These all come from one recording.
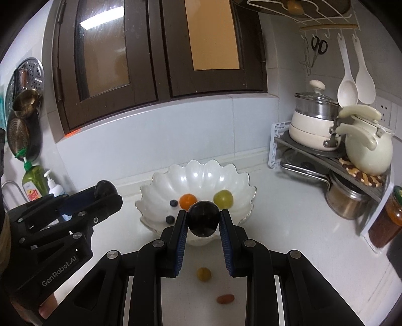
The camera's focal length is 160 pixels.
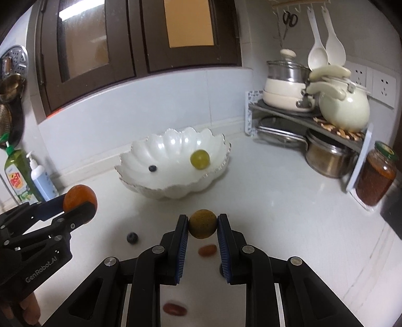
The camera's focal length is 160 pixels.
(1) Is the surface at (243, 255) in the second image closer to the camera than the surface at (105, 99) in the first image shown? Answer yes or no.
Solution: yes
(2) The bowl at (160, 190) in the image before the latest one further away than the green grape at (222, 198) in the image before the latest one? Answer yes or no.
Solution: yes
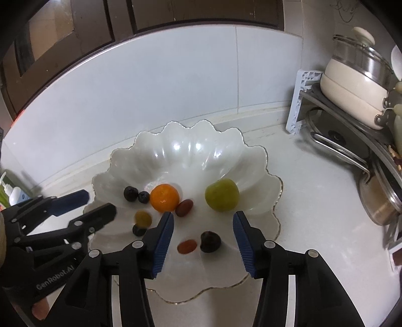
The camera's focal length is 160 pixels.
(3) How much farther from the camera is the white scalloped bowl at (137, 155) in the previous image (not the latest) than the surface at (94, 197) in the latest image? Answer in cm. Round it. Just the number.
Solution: 24
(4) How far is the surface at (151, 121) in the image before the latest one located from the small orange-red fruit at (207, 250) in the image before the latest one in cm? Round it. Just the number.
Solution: 41
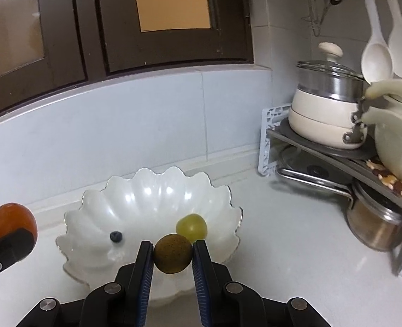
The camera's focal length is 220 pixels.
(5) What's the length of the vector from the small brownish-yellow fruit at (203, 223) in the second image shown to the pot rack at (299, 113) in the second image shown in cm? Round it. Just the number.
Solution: 42
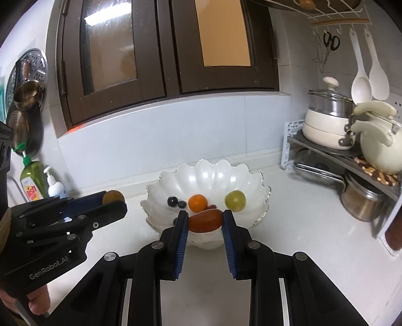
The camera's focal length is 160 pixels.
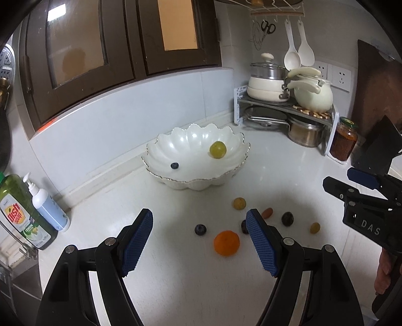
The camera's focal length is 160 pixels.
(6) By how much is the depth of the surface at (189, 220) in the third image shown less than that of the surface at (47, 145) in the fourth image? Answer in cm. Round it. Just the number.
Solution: 10
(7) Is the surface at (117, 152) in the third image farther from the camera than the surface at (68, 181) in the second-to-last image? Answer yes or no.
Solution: no
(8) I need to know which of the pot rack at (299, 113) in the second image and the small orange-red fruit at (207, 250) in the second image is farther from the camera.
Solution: pot rack
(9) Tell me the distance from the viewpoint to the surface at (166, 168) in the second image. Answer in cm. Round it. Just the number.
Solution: 43
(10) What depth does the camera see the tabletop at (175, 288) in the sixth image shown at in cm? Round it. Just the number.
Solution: 20
